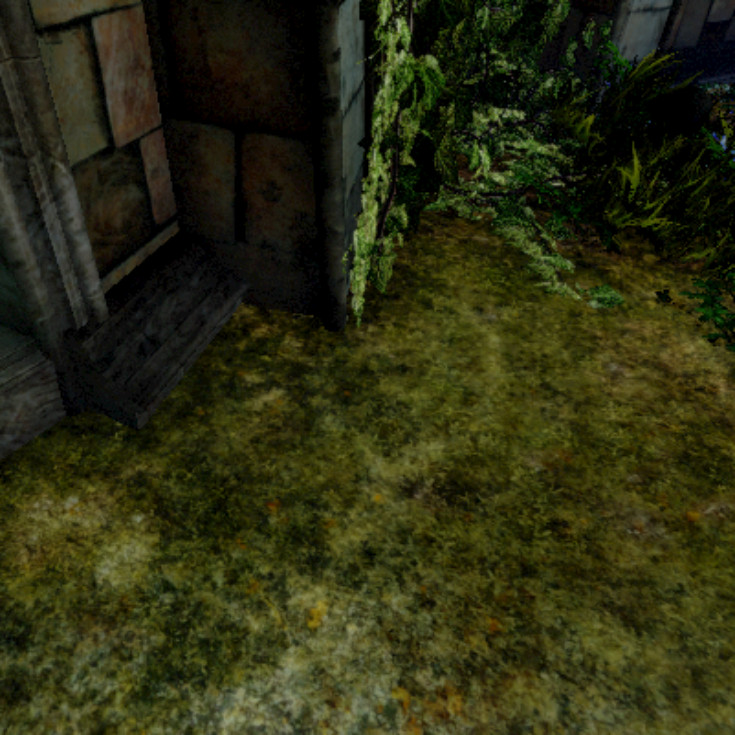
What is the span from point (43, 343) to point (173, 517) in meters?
0.76

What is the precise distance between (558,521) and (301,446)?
0.90 metres

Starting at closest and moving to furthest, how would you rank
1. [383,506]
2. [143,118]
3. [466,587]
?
[466,587] < [383,506] < [143,118]

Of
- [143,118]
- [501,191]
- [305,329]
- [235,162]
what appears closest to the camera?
[143,118]

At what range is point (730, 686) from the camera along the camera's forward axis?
1.70 m

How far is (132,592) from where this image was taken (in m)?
1.71

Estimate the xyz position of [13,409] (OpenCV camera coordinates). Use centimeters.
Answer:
(-125, 15, 193)

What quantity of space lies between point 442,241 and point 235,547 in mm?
2041

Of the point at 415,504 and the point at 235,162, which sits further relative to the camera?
the point at 235,162

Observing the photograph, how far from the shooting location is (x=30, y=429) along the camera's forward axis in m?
2.03

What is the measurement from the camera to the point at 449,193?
3.30 metres

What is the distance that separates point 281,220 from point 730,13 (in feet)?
20.8

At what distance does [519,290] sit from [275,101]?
149 cm

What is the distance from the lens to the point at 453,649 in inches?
67.7

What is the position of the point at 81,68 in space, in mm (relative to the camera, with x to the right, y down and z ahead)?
(-957, -1001, 1811)

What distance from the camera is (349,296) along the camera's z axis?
2.87m

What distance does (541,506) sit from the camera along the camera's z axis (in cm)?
209

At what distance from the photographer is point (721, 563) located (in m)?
1.97

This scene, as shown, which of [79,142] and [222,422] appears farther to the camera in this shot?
[222,422]

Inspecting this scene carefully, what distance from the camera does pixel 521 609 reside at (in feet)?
5.97

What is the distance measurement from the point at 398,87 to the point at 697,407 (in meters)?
1.67

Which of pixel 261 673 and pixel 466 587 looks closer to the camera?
pixel 261 673

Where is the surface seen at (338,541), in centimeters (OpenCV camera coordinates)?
(-11, 56, 193)
